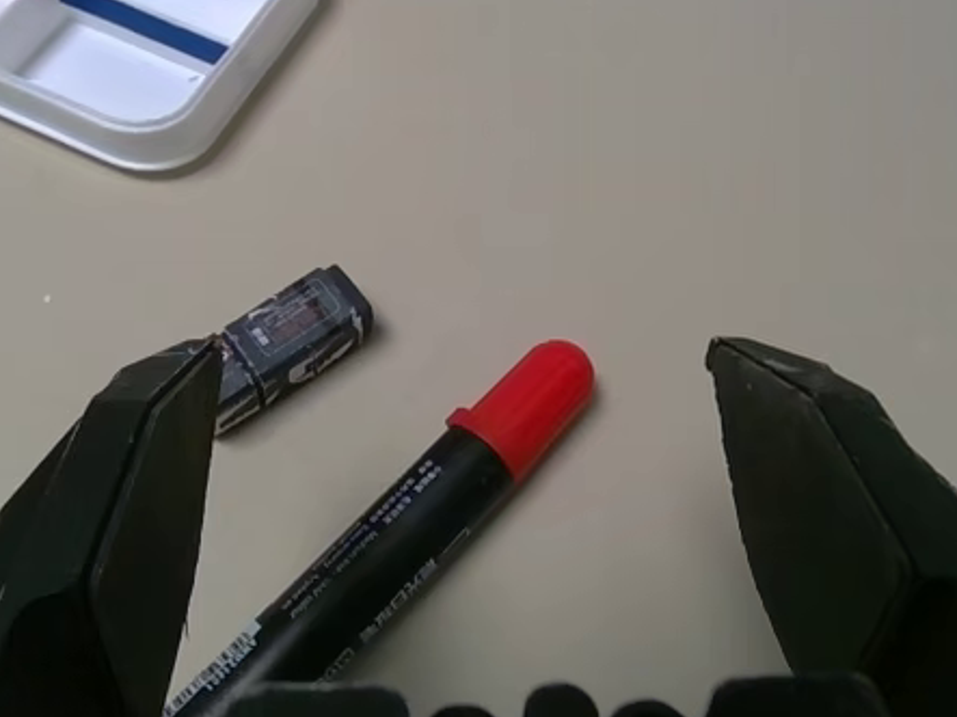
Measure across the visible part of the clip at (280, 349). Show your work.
True size ~ 2.0 cm
Endpoints: (254, 309), (302, 383)
Size in pixels = sqrt((302 - 254)**2 + (383 - 309)**2) = 88 px
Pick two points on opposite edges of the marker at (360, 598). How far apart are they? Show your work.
True size ~ 1.8 cm
Endpoints: (318, 557), (385, 623)
Size in pixels = sqrt((385 - 318)**2 + (623 - 557)**2) = 94 px
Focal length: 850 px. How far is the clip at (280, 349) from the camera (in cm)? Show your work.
Depth = focal length * true size / size in pixels = 850 * 2.0 / 88 = 19.3 cm
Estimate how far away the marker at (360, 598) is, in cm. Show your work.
Depth = focal length * true size / size in pixels = 850 * 1.8 / 94 = 16.3 cm
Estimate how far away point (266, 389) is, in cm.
18.6
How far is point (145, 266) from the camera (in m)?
0.205
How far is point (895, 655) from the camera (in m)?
0.079
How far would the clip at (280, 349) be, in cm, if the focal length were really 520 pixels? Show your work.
Depth = focal length * true size / size in pixels = 520 * 2.0 / 88 = 11.8 cm
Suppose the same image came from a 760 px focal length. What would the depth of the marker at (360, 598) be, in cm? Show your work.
Depth = focal length * true size / size in pixels = 760 * 1.8 / 94 = 14.6 cm
